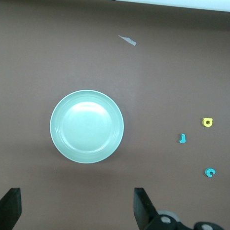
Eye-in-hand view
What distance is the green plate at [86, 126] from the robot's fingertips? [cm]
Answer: 36.8
